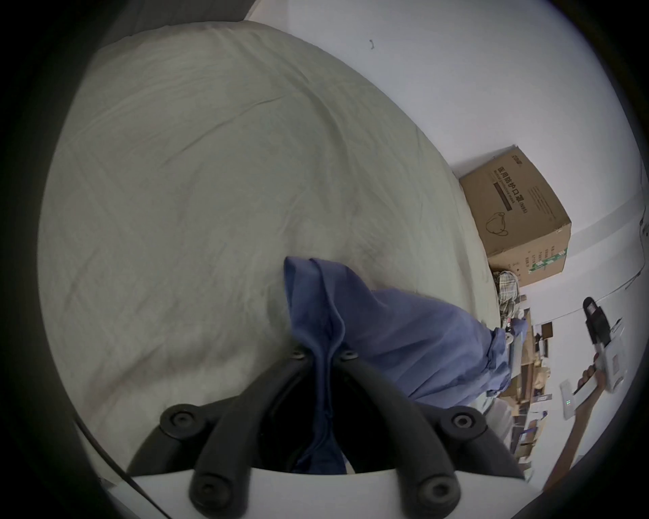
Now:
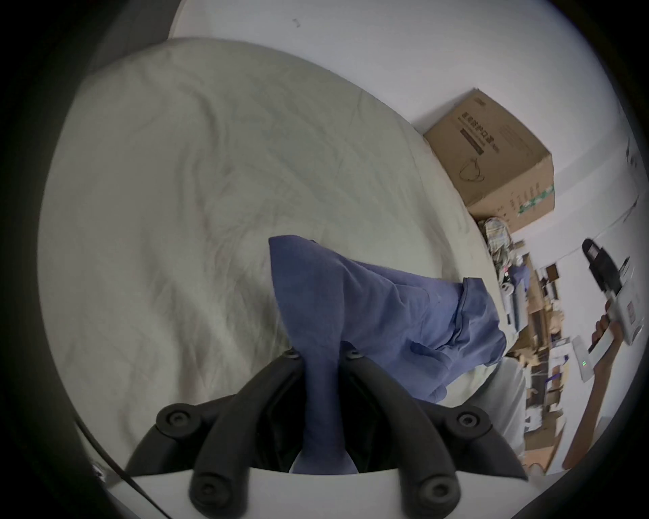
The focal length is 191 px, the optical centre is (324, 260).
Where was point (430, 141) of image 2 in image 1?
[464, 187]
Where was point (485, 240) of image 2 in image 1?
[497, 291]
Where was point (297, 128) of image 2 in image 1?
[394, 162]
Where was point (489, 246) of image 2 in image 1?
[499, 297]
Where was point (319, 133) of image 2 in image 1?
[407, 171]
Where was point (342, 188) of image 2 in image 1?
[426, 230]
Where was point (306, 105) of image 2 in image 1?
[392, 138]
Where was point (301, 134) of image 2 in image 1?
[398, 169]
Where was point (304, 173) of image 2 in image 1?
[406, 210]
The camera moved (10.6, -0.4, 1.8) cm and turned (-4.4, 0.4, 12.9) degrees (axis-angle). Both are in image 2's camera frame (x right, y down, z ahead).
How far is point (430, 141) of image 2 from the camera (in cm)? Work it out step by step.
Same point in image 1: (464, 187)
Lens distortion: too large to triangulate
Depth by eye ≈ 84.9 cm
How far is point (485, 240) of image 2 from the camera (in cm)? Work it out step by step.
Same point in image 1: (497, 291)
Lens distortion: too large to triangulate
Depth by eye ≈ 62.6 cm
